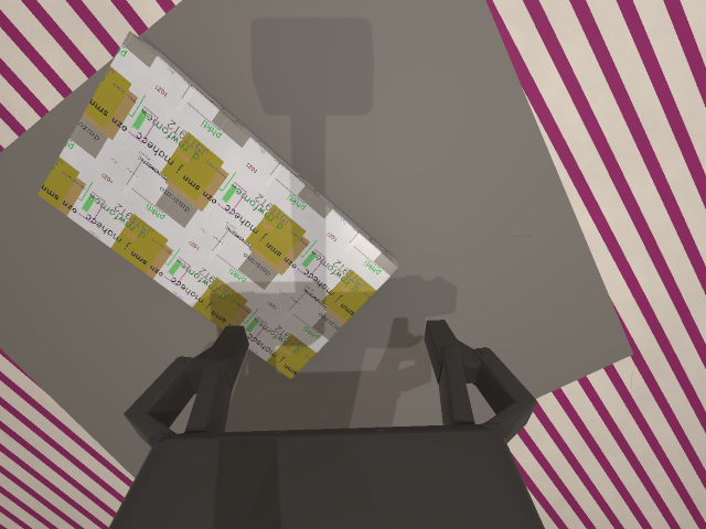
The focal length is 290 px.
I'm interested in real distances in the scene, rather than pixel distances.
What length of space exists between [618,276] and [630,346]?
0.06m

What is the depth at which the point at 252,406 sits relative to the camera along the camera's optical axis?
23.8cm

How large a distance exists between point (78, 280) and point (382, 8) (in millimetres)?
269

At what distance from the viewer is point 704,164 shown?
0.606 feet

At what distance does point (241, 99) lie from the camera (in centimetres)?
17.9

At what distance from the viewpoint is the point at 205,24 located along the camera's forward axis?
0.17 m

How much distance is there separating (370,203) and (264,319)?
0.340ft

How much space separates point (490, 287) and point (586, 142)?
10.6cm

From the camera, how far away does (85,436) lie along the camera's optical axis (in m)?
0.25

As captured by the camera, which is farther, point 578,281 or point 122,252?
point 578,281

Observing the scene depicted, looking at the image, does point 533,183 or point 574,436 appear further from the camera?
point 574,436

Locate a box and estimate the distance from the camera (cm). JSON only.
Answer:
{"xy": [212, 212], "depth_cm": 17.6}

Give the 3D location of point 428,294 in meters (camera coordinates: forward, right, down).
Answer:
(0.210, 0.054, 0.022)

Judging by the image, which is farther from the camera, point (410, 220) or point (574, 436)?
point (574, 436)

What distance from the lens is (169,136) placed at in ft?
0.54

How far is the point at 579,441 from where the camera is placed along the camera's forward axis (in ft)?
0.80

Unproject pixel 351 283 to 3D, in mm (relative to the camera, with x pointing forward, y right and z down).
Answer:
(186, -1, 12)

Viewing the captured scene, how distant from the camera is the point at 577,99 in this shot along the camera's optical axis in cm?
17.6
